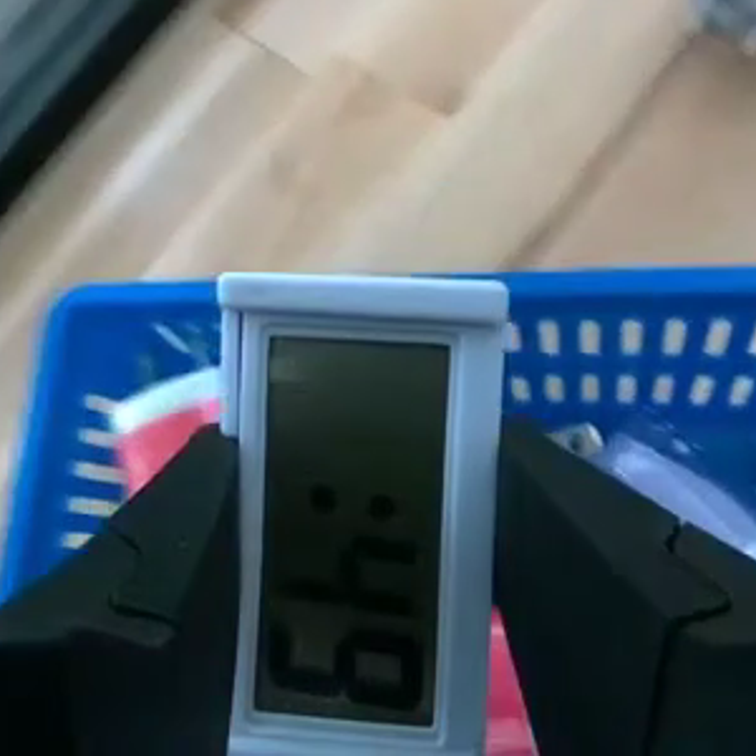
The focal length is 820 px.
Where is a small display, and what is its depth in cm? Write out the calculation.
Location: (354, 444)
Endpoints: (262, 526), (439, 534)
Apparent size = √((439 - 262)² + (534 - 526)²) = 177 px
Real size ≈ 2.0 cm
Distance from the camera = focal length × real size / apparent size = 820 × 2.0 / 177 = 9.3 cm
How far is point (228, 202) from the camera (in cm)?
23.0
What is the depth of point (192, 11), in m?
0.259
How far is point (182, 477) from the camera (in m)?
0.086
